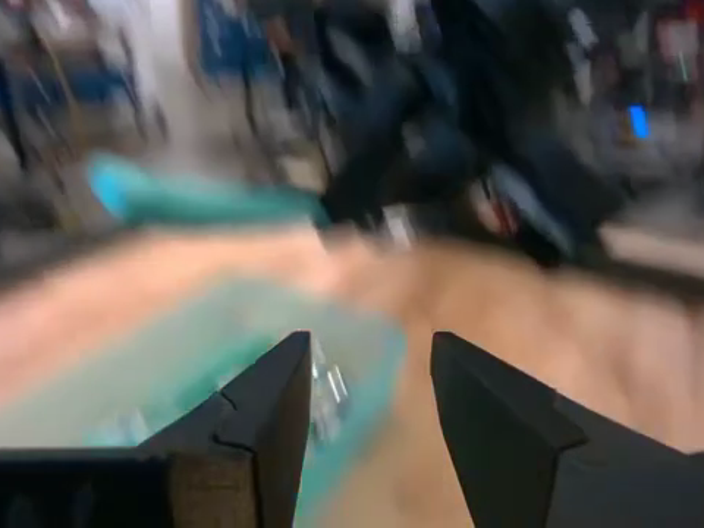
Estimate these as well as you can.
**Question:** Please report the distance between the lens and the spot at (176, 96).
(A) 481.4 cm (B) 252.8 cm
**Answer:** (A)

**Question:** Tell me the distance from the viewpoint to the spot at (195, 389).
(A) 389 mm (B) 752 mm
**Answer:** (A)

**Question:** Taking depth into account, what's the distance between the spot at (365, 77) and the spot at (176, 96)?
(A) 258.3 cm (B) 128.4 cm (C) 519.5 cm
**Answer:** (C)

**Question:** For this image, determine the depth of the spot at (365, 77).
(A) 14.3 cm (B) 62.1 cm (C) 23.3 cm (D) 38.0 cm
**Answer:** (C)

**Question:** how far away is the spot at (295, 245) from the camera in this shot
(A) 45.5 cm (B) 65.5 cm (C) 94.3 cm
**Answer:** (B)

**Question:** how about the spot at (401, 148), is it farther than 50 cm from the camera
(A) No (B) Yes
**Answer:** (A)

